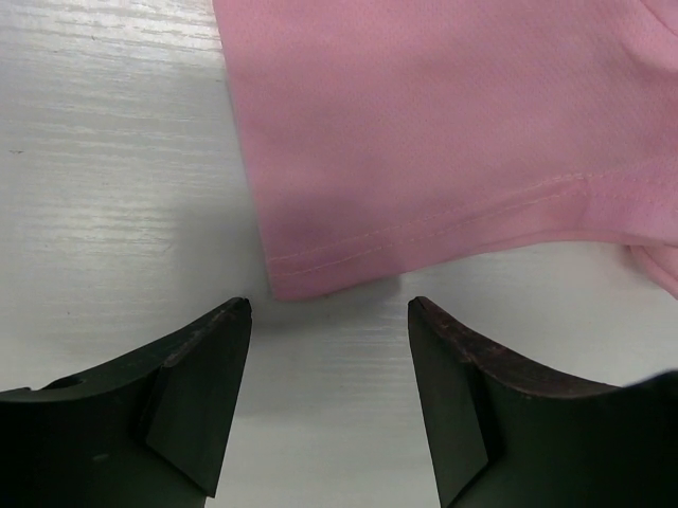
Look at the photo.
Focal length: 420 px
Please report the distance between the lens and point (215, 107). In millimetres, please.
122 millimetres
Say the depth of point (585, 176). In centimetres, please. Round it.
14 centimetres
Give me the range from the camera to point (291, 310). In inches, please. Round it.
6 inches
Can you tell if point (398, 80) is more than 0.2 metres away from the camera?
nope
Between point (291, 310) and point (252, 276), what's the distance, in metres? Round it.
0.02 metres
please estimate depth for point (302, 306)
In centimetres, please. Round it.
15 centimetres
